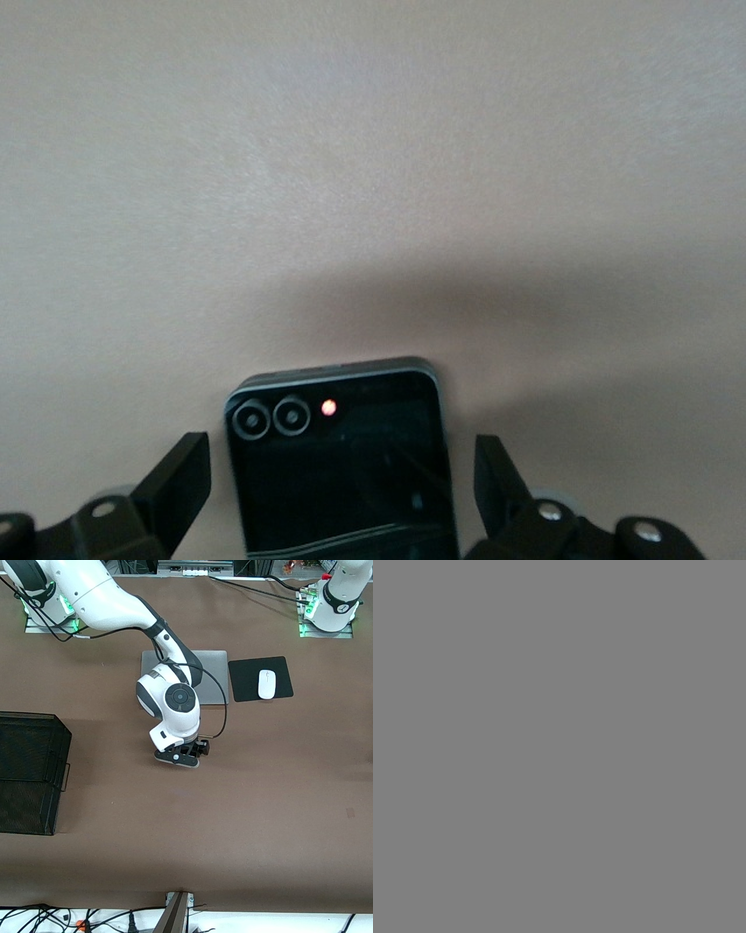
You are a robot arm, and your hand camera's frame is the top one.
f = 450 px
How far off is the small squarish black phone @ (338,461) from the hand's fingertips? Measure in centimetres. 1.7cm.
